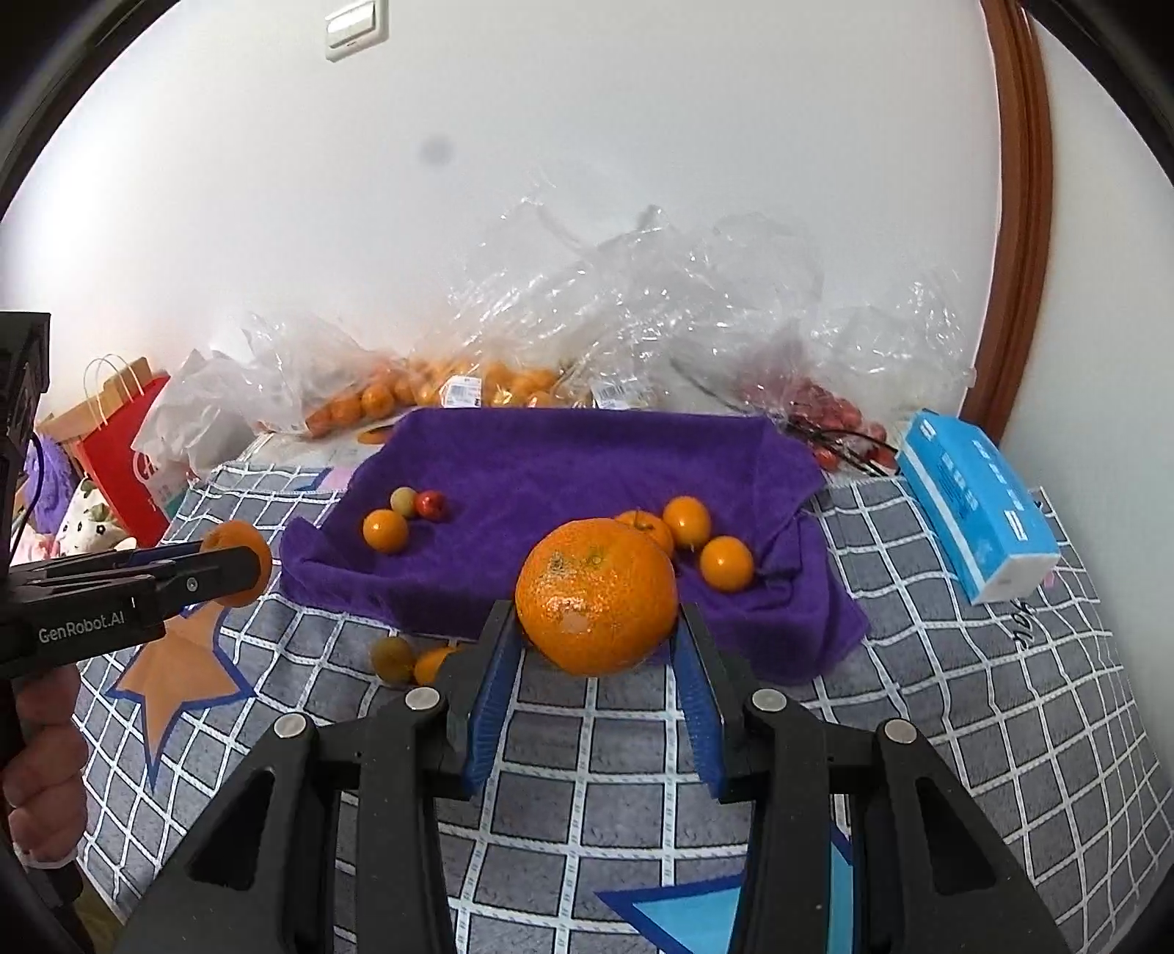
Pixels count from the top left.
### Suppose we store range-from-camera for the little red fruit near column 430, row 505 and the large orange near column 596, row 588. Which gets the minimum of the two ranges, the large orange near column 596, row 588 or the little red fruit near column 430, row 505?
the large orange

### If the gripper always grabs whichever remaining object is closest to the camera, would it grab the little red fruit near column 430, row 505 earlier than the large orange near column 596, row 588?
no

